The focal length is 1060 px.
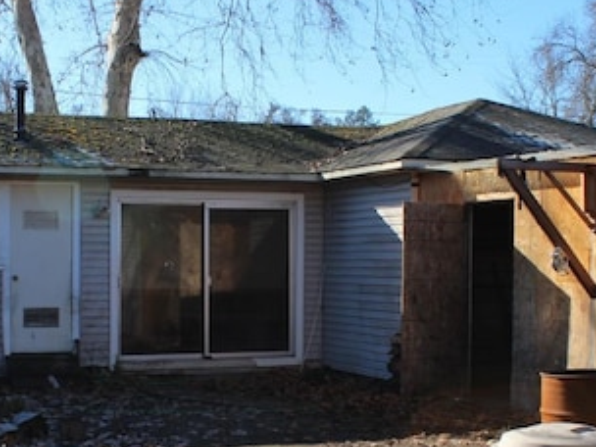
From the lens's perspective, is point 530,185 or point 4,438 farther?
point 530,185

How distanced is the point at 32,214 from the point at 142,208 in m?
1.49

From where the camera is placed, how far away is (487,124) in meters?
15.2

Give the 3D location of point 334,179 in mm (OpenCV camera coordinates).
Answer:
(485, -593, 14411)

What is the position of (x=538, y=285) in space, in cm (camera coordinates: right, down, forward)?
(256, 67, 1148)

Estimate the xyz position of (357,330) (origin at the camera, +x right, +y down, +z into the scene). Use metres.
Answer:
(0.80, 1.43, 14.20)

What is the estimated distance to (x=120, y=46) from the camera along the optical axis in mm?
23658

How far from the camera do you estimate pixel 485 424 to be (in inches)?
434

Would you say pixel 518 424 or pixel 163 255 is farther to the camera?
pixel 163 255

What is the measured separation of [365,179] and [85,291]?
3986 mm

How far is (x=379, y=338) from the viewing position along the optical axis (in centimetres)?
1364

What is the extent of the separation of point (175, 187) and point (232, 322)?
204cm

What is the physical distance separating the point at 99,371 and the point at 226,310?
199cm

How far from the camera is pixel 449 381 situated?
12517 mm

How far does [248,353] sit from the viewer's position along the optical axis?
14757 millimetres

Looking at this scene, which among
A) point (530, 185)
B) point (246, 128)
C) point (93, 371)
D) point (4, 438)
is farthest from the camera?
point (246, 128)

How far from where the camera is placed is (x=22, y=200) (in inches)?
540

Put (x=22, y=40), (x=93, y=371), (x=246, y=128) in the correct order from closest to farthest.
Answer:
(x=93, y=371) < (x=246, y=128) < (x=22, y=40)

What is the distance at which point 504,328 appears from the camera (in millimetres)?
13697

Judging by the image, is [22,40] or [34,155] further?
[22,40]

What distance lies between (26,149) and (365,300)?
4.95 metres

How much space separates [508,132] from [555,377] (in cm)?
836

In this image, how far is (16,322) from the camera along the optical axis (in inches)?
535
